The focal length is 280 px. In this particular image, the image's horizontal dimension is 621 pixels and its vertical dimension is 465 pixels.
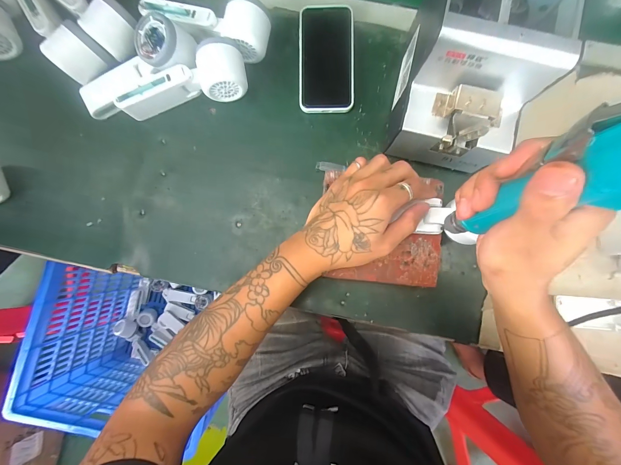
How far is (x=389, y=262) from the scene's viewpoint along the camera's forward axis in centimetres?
33.2

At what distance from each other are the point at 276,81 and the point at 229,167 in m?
0.14

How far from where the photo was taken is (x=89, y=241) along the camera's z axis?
385 millimetres

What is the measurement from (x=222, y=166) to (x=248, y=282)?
0.590 ft

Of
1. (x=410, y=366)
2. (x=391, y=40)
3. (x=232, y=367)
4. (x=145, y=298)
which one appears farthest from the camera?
(x=145, y=298)

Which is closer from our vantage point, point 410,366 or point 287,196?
point 287,196

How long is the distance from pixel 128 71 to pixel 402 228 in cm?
41.4

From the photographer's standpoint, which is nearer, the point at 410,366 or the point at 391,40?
the point at 391,40

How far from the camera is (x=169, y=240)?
36.8cm

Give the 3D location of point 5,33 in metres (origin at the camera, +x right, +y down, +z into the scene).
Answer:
(-0.414, -0.270, 0.377)

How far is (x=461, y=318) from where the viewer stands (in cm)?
35.8

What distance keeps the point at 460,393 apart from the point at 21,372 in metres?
1.22

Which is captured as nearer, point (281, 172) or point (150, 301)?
point (281, 172)

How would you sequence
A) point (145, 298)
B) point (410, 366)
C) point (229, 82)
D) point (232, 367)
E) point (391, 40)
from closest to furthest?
point (232, 367) < point (229, 82) < point (391, 40) < point (410, 366) < point (145, 298)

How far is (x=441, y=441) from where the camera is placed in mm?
1005

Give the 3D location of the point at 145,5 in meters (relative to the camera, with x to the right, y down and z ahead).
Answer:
(-0.217, -0.298, 0.364)

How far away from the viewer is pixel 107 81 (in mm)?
373

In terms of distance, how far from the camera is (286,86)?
0.39 meters

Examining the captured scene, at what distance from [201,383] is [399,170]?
29.3 cm

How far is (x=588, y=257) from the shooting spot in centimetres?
37.5

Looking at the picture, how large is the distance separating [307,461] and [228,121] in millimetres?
411

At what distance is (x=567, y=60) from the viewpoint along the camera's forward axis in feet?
0.79

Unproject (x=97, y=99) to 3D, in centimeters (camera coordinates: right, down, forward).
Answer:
(-28.7, -17.9, 37.3)
